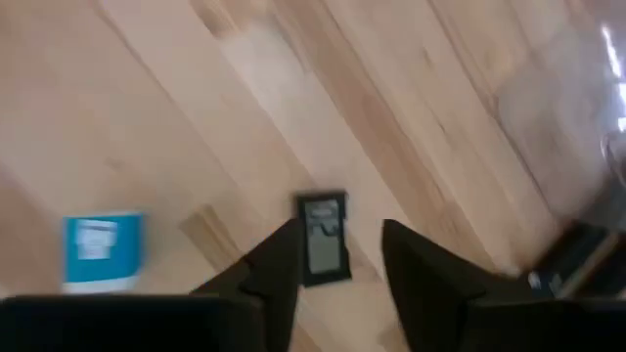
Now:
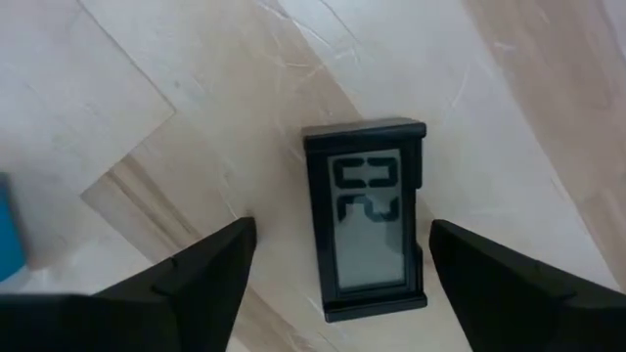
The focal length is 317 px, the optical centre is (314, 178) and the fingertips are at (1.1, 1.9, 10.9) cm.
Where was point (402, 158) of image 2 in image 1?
[338, 205]
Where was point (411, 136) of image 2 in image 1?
[339, 194]
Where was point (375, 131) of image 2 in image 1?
[324, 192]
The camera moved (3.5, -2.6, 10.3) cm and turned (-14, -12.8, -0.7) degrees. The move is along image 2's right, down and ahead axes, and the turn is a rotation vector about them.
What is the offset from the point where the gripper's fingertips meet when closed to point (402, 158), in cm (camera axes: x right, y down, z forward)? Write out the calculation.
Match in image 1: (338, 205)
Lens distortion: small
With the camera's turn undone = (338, 205) rotated by (14, 12.8, 0.7) degrees = (413, 127)
Disparity in y = 127 - 158 = -31 px
Pixels from centre = 127 - 178 = -51 px
Depth = (focal length × move down - pixels from centre × move ahead) / disparity = (317 × (-2.6) - (-51) × 10.3) / (-31) = (-824.2 - (-525.3)) / (-31) = -298.9 / (-31) = 9.6 cm
Right of the camera = (x - centre x) × depth / focal length = (402 - 314) × 9.6 / 317 = 2.7 cm
Down from the camera = (y - centre y) × depth / focal length = (158 - 178) × 9.6 / 317 = -0.6 cm
From the fingertips = (right, down, depth) - fingertips = (2.7, -0.6, 9.6) - (1.1, 1.9, 10.9) = (1.6, -2.5, -1.3) cm
Between the fingers? no
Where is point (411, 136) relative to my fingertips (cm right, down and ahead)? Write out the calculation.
Match in image 1: (339, 194)
Lens distortion: small
With the camera's turn undone = (339, 194) rotated by (14, 12.8, 0.7) degrees = (415, 115)
Disparity in y = 115 - 136 = -21 px
Pixels from centre = 115 - 178 = -63 px
Depth = (focal length × move down - pixels from centre × move ahead) / disparity = (317 × (-2.6) - (-63) × 10.3) / (-21) = (-824.2 - (-648.9)) / (-21) = -175.3 / (-21) = 8.3 cm
Right of the camera = (x - centre x) × depth / focal length = (411 - 314) × 8.3 / 317 = 2.5 cm
Down from the camera = (y - centre y) × depth / focal length = (136 - 178) × 8.3 / 317 = -1.1 cm
From the fingertips = (right, down, depth) - fingertips = (2.5, -1.1, 8.3) - (1.1, 1.9, 10.9) = (1.4, -3.0, -2.6) cm
Between the fingers? no
